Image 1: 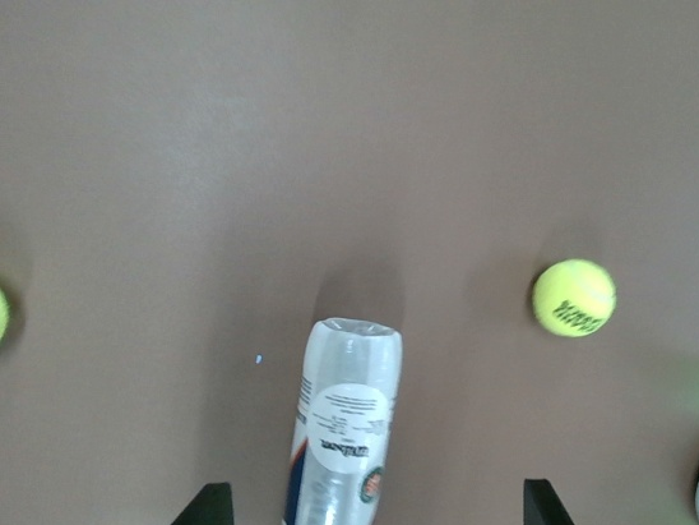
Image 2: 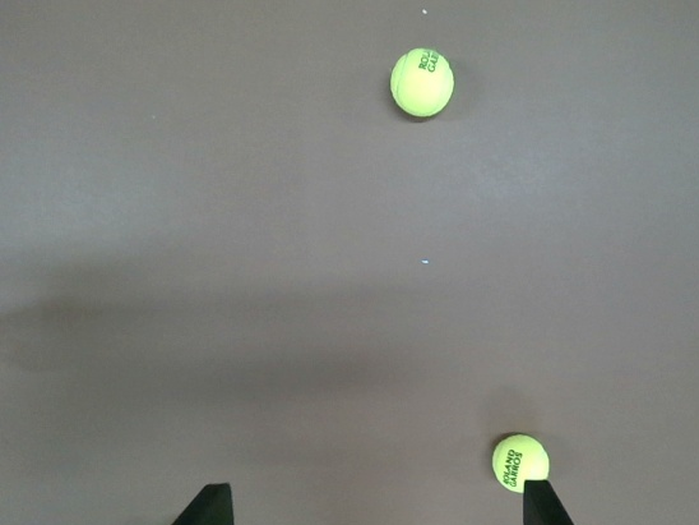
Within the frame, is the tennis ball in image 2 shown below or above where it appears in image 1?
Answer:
above
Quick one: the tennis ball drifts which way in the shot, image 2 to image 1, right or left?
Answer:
right
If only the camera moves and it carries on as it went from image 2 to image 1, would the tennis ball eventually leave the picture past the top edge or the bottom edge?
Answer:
the bottom edge
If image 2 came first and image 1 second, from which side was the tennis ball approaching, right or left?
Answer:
left
